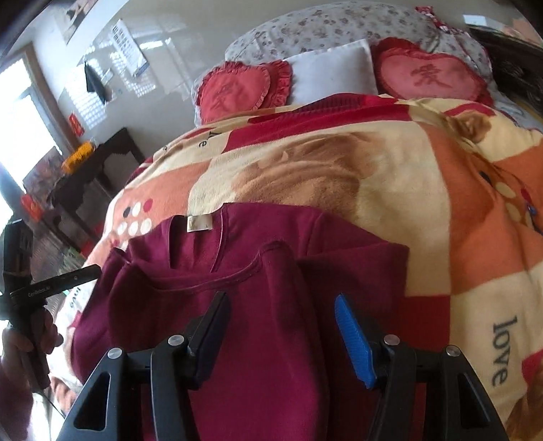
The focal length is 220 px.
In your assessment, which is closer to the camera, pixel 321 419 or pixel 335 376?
pixel 321 419

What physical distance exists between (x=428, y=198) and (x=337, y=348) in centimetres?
15.1

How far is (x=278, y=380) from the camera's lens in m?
0.113

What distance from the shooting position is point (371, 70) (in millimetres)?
547

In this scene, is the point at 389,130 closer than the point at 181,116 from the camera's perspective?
Yes

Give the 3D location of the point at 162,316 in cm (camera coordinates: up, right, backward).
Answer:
(-8.7, -10.3, -17.3)

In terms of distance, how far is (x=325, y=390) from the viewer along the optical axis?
9.6 cm

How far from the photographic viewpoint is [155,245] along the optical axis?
0.957 ft

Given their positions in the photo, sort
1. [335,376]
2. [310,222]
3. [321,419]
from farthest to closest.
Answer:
1. [310,222]
2. [335,376]
3. [321,419]

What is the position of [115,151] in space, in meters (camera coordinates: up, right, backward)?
(0.575, -1.227, -1.367)

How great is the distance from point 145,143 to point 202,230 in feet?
5.640

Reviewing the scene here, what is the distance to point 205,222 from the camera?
253 millimetres

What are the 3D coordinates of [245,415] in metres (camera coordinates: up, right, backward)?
(-0.129, -0.019, -0.104)

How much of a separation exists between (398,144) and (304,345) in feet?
0.730

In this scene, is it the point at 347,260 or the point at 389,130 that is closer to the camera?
the point at 347,260

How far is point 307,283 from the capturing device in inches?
5.54

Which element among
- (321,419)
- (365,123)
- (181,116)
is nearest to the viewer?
(321,419)

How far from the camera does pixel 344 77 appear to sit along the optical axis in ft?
1.797

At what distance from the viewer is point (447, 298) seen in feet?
0.400

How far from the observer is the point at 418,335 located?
0.366 ft

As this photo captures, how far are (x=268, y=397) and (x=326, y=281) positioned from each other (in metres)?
0.088

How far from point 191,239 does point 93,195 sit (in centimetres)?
242.9

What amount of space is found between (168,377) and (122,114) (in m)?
1.968
